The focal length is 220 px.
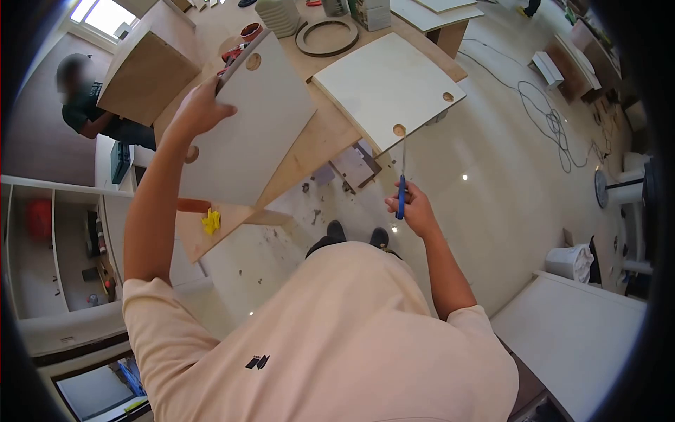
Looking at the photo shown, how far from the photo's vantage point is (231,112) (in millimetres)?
320

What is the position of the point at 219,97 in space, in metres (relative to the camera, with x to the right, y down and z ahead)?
(-0.639, -0.669, 1.007)

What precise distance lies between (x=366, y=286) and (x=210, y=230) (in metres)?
0.593

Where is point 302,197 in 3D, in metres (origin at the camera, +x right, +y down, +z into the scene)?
(-0.180, -0.103, 1.426)

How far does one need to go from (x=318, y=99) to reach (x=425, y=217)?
481mm

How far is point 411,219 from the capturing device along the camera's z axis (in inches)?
16.94

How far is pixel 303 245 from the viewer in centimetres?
143.6

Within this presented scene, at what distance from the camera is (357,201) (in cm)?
136.1

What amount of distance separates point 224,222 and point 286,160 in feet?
0.964

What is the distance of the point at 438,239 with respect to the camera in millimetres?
401

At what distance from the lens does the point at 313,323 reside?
0.241m

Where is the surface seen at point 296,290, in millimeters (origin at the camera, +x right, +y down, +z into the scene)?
(-48, 112, 299)

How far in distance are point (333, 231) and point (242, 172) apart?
2.156 feet

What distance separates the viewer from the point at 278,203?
56.74 inches

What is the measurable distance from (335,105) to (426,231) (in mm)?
447

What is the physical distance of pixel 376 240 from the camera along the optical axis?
129.6cm

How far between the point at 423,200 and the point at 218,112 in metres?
0.425

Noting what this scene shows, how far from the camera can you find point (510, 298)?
1216 millimetres
